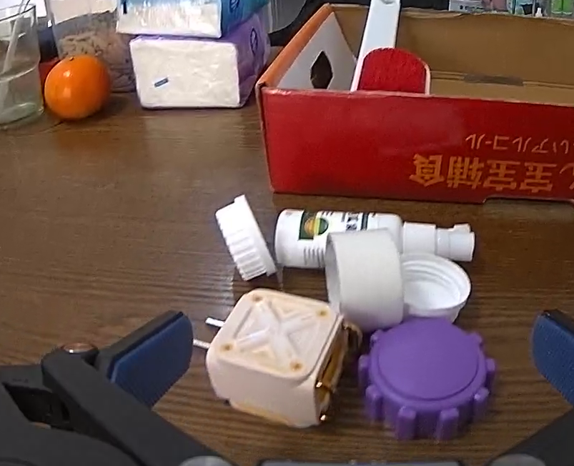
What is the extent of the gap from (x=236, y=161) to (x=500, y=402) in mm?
248

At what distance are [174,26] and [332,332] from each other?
1.071 feet

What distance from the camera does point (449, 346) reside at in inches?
7.86

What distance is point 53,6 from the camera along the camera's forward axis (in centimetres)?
46.6

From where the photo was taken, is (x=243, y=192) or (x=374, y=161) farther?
(x=243, y=192)

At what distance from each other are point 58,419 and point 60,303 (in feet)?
0.624

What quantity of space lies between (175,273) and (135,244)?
40 millimetres

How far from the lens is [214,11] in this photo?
1.327 feet

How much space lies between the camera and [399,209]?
308mm

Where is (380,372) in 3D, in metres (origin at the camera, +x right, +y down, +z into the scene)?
(0.034, 0.053, 0.195)

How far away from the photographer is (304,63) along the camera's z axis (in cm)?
36.3

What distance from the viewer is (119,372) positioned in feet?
0.348

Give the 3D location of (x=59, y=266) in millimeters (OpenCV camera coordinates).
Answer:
(-132, 22, 290)

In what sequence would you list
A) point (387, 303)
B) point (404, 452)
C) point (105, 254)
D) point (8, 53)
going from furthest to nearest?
point (8, 53)
point (105, 254)
point (387, 303)
point (404, 452)

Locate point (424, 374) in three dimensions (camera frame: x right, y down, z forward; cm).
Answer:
(5.0, 5.3, 19.1)

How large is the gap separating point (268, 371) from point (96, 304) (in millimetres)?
122

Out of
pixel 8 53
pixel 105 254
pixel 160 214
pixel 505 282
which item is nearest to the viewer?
pixel 505 282

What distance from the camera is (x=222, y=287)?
0.878ft

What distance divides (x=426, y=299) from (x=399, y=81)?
18.7 cm

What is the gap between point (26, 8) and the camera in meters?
0.448

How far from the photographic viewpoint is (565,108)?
252 millimetres

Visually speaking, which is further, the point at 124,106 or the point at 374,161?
the point at 124,106

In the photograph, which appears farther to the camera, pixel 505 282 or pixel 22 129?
pixel 22 129
